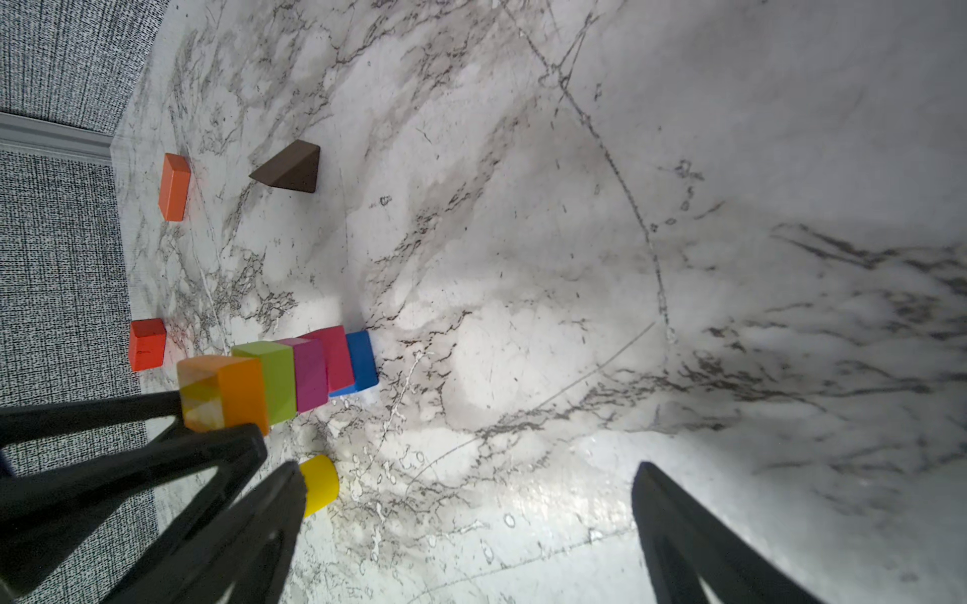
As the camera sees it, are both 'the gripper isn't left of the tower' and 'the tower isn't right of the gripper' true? yes
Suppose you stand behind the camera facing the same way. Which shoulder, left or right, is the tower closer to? left
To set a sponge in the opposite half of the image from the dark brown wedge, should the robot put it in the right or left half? right
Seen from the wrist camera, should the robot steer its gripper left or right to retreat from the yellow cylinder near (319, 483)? right
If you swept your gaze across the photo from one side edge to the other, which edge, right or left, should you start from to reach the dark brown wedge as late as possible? right
